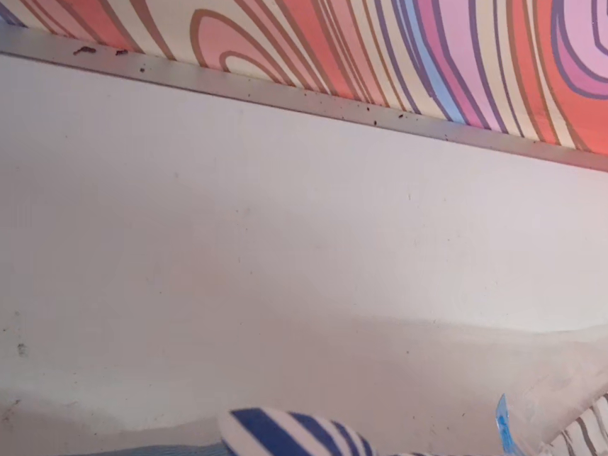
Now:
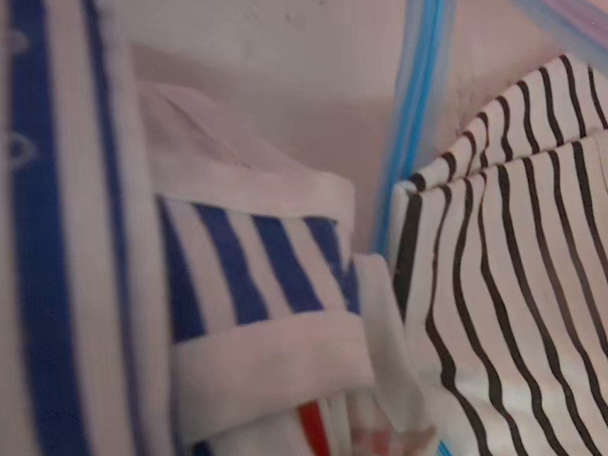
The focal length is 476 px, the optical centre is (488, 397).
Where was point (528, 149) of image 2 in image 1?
out of view
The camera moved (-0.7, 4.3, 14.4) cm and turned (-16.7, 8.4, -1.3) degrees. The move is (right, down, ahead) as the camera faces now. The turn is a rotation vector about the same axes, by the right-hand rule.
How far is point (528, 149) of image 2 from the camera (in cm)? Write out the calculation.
In image 1: out of view, so can't triangulate
Depth ~ 19.9 cm
